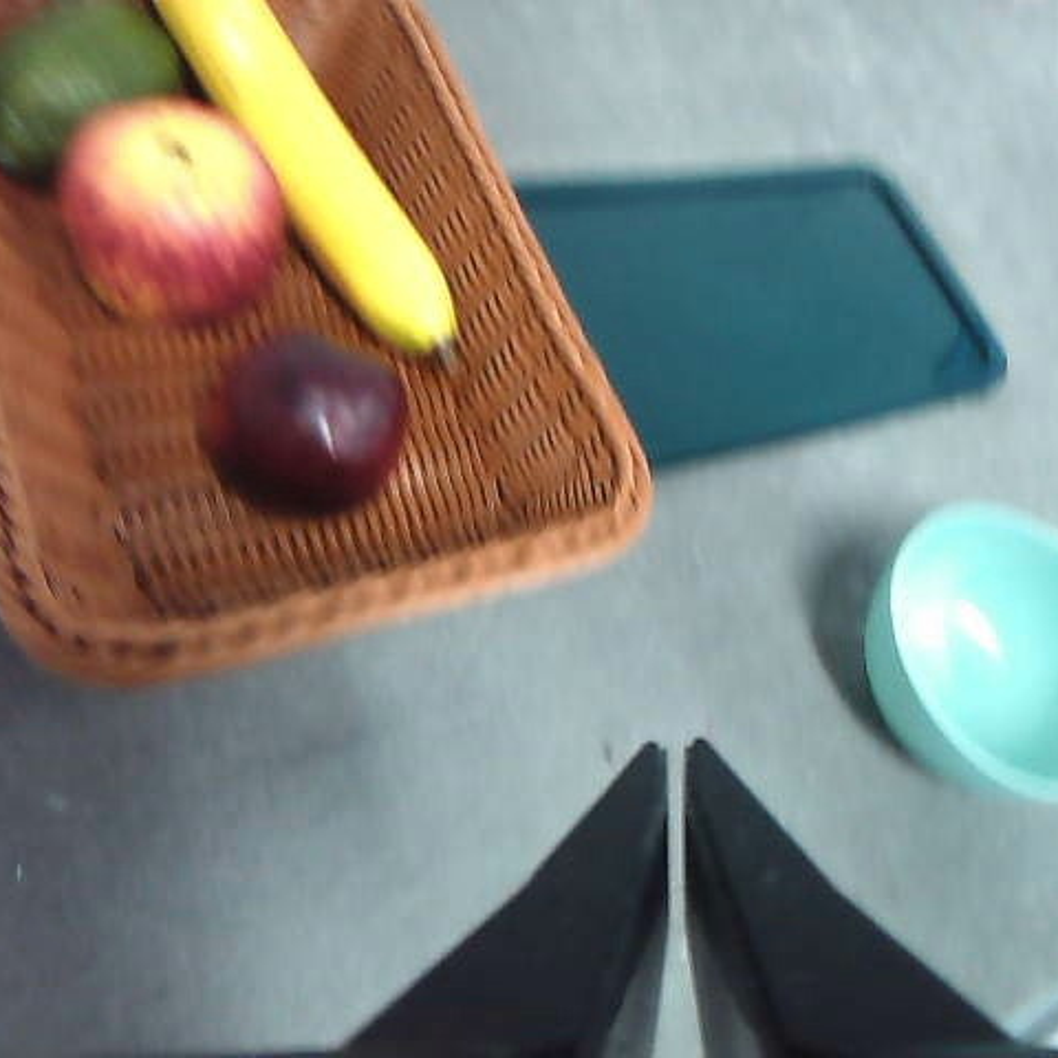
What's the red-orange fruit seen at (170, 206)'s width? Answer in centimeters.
6.6 cm
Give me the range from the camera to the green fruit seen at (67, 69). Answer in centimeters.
34.3 cm
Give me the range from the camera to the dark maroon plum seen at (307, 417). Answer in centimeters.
30.7 cm
